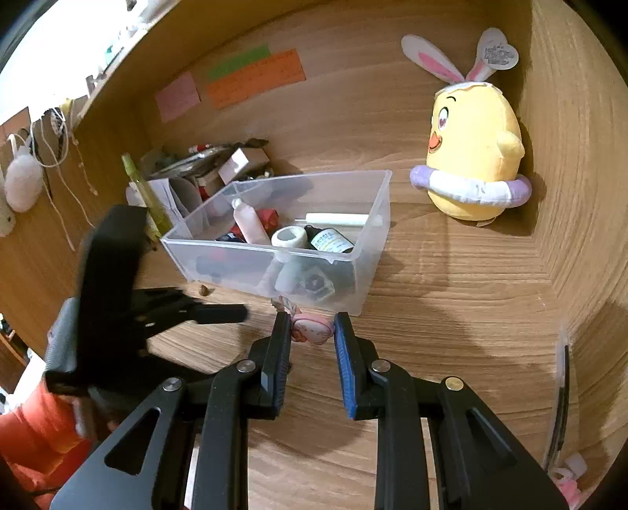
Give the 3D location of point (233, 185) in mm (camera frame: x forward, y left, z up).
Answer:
(375, 127, 124)

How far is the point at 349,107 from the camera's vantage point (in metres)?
0.338

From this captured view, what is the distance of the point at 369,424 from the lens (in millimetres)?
134

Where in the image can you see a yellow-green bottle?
(152, 203)

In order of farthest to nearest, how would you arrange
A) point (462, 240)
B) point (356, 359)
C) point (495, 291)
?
point (462, 240)
point (495, 291)
point (356, 359)

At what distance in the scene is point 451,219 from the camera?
0.282 metres

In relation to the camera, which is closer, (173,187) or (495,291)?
(495,291)

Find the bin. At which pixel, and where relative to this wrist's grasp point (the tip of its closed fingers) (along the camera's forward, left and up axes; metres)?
(376, 219), offset (0.076, -0.058, 0.072)

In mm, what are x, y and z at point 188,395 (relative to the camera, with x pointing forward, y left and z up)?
(64, 40, -45)

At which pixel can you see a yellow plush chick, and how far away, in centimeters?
[471,157], 19.1 centimeters

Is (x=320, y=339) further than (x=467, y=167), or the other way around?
(x=467, y=167)

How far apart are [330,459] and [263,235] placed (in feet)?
0.824

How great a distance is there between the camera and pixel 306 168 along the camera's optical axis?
0.443 m

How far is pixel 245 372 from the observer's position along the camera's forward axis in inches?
2.86

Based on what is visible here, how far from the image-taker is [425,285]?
0.215m

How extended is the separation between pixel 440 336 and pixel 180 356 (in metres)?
0.253

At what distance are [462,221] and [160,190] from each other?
510 millimetres

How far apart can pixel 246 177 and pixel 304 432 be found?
0.415 meters

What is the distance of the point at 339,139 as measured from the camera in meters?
0.383

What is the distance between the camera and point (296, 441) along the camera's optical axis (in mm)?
135
